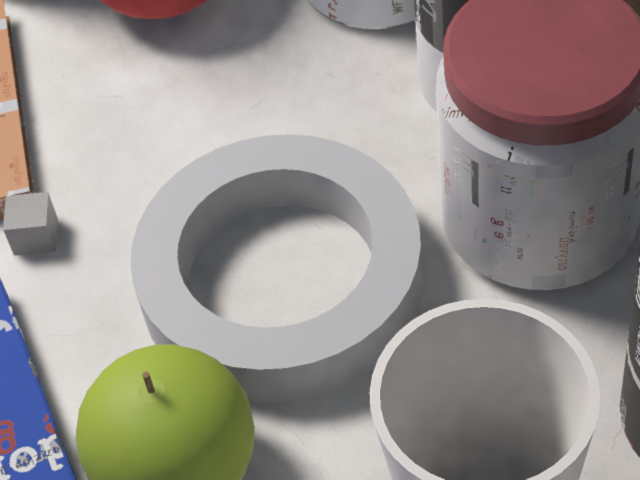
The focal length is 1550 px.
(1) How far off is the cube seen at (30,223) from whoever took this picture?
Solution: It's 0.623m away.
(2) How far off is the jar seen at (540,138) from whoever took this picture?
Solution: It's 0.530m away.
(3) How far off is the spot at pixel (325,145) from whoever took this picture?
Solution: It's 0.626m away.
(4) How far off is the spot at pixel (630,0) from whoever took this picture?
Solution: It's 0.647m away.
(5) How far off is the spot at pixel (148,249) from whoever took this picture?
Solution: It's 0.602m away.
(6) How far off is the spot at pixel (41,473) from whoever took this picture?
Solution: It's 0.558m away.
